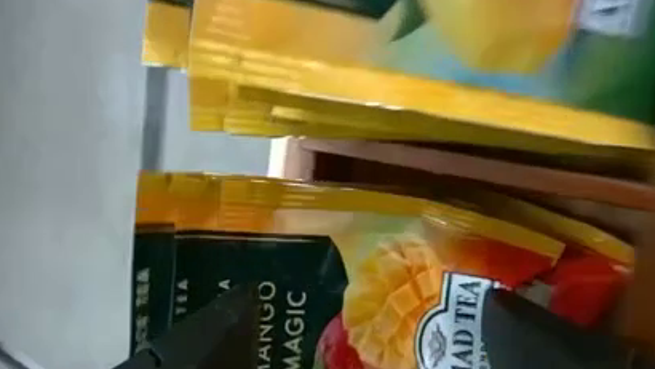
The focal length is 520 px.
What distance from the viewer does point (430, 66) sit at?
83mm

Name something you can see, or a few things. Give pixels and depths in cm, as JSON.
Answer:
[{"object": "orange mango sachets", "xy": [294, 318], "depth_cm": 10.4}]

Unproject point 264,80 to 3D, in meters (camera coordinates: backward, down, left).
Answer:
(-0.078, -0.015, 0.009)

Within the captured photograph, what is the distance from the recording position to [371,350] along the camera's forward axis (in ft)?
0.342

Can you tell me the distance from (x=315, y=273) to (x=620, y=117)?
62 mm

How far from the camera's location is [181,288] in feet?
0.333

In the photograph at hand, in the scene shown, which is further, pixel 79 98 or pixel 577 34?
pixel 79 98

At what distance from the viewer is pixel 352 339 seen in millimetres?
105

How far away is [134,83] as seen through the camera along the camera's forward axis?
1.462m

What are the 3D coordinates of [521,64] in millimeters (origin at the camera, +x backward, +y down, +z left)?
(-84, -19, -31)

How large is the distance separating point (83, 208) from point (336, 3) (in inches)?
67.70

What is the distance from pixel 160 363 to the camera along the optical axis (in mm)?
69

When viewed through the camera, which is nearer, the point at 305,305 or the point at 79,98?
the point at 305,305

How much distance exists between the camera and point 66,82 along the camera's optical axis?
5.376ft

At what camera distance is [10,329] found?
1.899 metres

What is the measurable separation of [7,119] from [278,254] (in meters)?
2.074

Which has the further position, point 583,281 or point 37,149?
point 37,149
